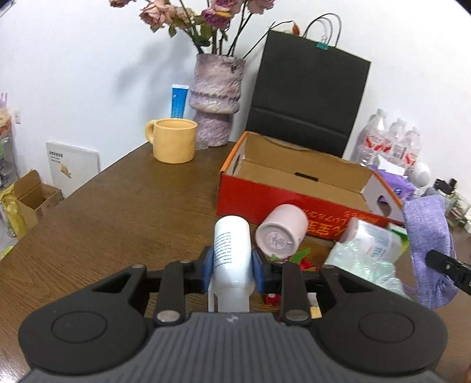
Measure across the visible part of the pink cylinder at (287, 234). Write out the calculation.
Physical size ≈ 5.1 cm
Edges: (266, 217), (299, 245)
Size in the image = sqrt((299 - 266)^2 + (245 - 217)^2) = 43 px
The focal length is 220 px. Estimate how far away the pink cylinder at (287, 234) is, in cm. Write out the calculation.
Depth = focal length * physical size / size in the image = 220 * 5.1 / 43 = 26.1 cm
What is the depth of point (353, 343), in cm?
4.2
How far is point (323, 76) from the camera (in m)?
0.418
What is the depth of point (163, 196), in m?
0.346
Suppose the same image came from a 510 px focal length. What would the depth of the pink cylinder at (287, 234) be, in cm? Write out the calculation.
Depth = focal length * physical size / size in the image = 510 * 5.1 / 43 = 60.5 cm
